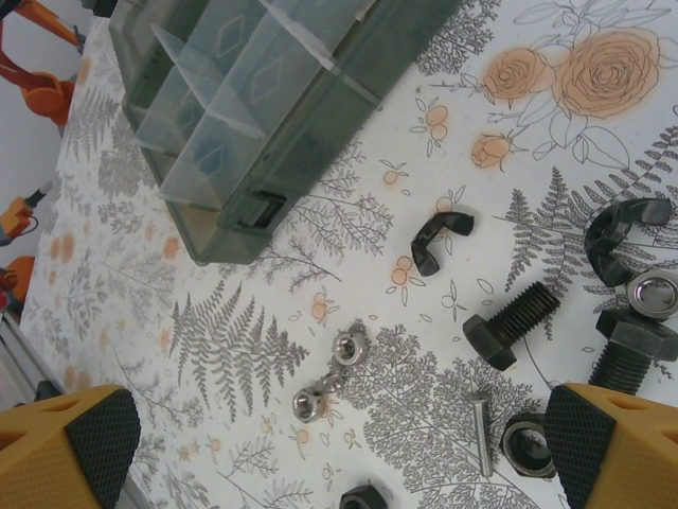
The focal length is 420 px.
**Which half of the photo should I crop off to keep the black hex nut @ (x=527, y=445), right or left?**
Left.

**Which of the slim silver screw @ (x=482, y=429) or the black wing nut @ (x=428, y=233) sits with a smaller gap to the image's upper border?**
The black wing nut.

